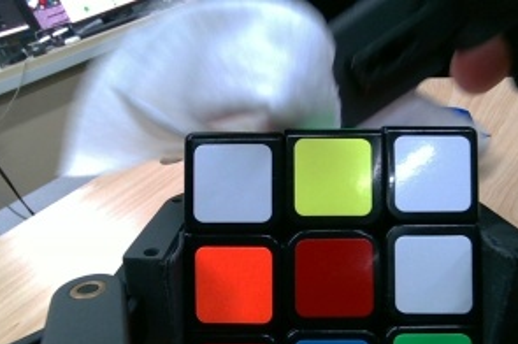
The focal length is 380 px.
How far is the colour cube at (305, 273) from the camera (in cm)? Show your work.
Actual size ≈ 6.2 cm
Opposite edges: (185, 273), (478, 273)
Size in the image = 478 − 185 = 293 px
Depth = focal length × actual size ÷ size in the image = 380 × 6.2 ÷ 293 = 8.0 cm
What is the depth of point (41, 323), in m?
0.290
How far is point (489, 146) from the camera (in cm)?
32.8
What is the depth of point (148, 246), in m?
0.077
